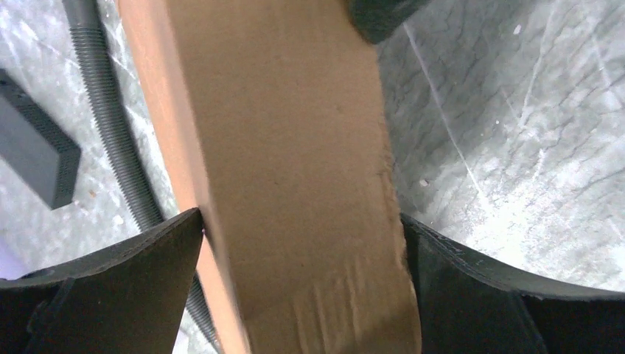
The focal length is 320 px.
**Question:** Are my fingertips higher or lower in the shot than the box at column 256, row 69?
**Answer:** lower

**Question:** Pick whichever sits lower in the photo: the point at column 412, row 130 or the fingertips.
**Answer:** the fingertips

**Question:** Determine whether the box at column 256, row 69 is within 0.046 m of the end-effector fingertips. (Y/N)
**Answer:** N

